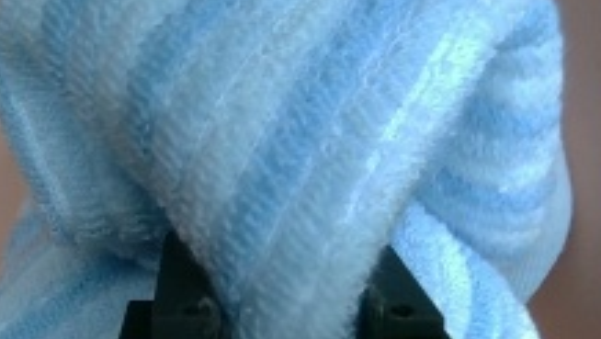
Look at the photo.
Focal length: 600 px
pixel [20, 70] depth from viewpoint = 9.4 centimetres
pixel [307, 139] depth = 8.1 centimetres
camera depth of pixel [268, 130] = 8.1 centimetres
pixel [288, 183] depth (from camera) = 8.0 centimetres
estimated 3D distance, pixel [288, 183] to pixel [166, 39] = 2.7 centimetres
